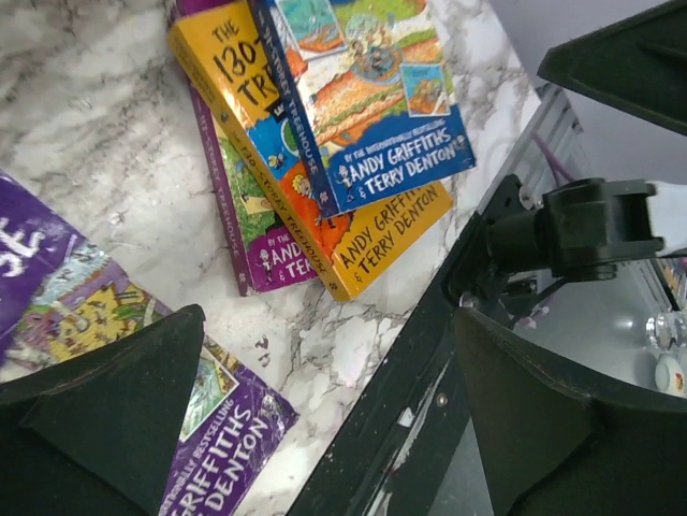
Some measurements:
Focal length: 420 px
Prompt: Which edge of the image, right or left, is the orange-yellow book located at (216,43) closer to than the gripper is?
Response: left

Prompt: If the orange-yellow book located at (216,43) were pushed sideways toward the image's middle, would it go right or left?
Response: right

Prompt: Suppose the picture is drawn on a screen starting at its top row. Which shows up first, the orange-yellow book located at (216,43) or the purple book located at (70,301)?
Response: the orange-yellow book

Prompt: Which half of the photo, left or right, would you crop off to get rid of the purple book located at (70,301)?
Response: left

